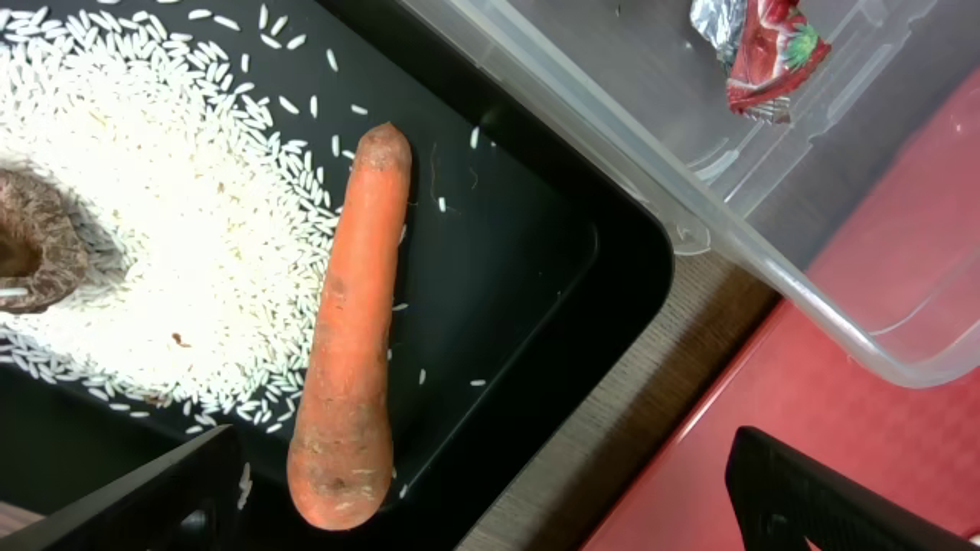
Input: How far left or right, up or down, and forward or back must the fingertips move to reach the carrot?
Output: left 5.2 centimeters / down 6.2 centimeters / forward 5.3 centimeters
Input: What is the distance that the fingertips are from the black tray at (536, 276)?
Output: 11.0 centimeters
